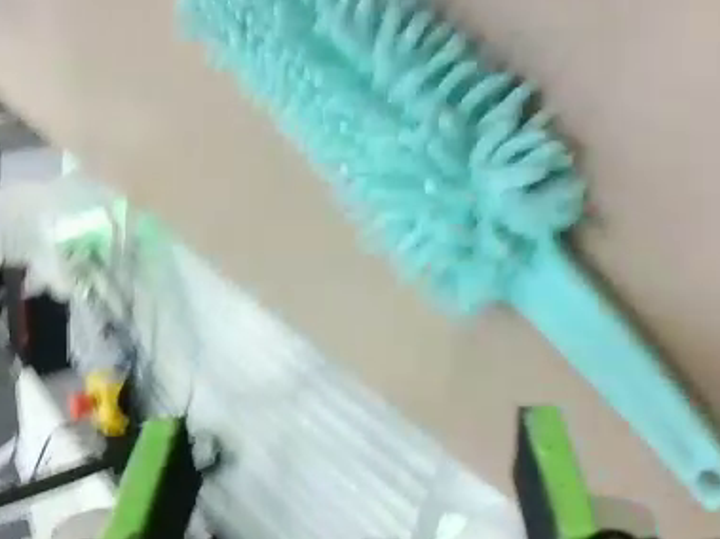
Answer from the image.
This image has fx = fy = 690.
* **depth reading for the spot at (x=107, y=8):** 584 mm
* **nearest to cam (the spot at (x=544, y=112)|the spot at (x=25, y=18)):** The spot at (x=544, y=112)
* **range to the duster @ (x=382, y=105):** 314 mm
